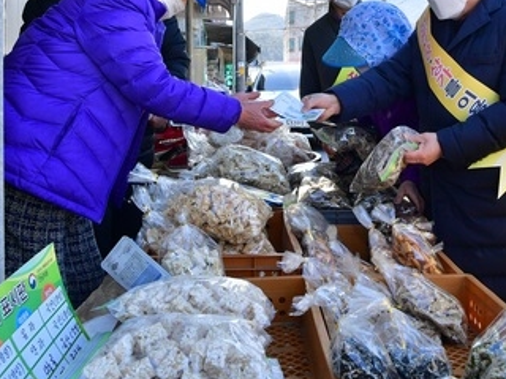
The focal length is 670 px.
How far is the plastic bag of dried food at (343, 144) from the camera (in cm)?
284.8
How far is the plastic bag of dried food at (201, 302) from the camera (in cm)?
147.8
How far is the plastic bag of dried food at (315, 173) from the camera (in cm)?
303.4
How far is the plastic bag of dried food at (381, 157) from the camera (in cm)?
214.6
